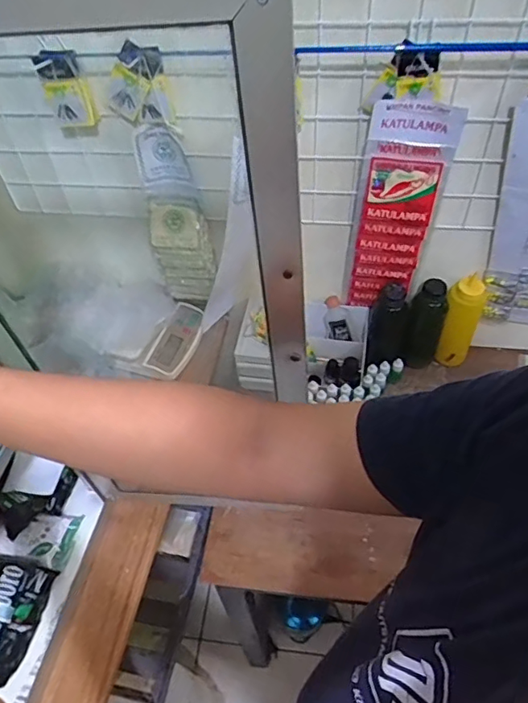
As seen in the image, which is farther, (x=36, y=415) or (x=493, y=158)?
(x=493, y=158)

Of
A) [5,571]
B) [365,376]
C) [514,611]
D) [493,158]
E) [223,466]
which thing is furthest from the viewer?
[365,376]

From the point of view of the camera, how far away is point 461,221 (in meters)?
0.798

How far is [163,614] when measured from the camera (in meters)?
1.098

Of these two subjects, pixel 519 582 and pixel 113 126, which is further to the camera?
pixel 113 126

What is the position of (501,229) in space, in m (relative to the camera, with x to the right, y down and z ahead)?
(0.350, -0.180, 0.792)

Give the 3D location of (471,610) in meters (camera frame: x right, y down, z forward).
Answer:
(0.103, 0.129, 0.267)

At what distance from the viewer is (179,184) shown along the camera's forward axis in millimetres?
821

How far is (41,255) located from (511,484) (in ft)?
2.980

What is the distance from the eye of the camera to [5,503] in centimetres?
69.2

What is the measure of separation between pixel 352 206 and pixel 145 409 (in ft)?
1.792

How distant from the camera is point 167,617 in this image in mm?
1100

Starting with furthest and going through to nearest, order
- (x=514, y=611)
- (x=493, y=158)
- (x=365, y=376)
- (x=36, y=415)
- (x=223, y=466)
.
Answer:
(x=365, y=376), (x=493, y=158), (x=223, y=466), (x=36, y=415), (x=514, y=611)

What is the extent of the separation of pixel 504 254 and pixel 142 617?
954 millimetres

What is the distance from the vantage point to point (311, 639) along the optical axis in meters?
1.358

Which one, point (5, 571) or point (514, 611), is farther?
point (5, 571)

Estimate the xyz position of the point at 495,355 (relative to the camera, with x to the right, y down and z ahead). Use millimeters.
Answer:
(434, 8, 1008)

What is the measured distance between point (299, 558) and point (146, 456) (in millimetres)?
496

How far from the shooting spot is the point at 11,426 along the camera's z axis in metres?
0.348

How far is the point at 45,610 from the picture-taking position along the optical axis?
664 millimetres

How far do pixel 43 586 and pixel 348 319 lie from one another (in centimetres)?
63.2

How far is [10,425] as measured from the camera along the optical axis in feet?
1.140

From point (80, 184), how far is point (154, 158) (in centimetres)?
14.8
